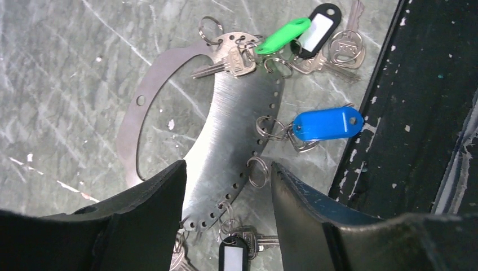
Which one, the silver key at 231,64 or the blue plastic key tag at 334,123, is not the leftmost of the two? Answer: the blue plastic key tag
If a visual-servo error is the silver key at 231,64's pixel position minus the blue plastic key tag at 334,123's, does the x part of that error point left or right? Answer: left
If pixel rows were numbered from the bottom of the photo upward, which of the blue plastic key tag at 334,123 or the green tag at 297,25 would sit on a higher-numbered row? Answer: the green tag
